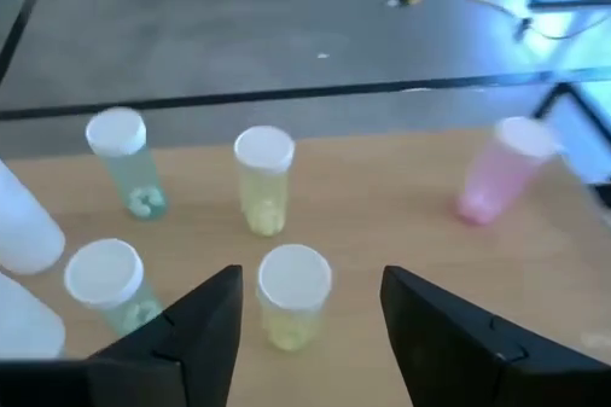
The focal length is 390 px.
Input: If you numbered the pink bottle at (522, 146) and the white cap at (115, 132) from left to right, which would get number 1: the white cap at (115, 132) or the pink bottle at (522, 146)?
Output: The white cap
Input: Taking error as where the robot ended minus where it should be, in image x increasing rightward: if it should be at the white cap at (115, 132) but ended at the pink bottle at (522, 146), is the error negative or positive?
Output: Positive
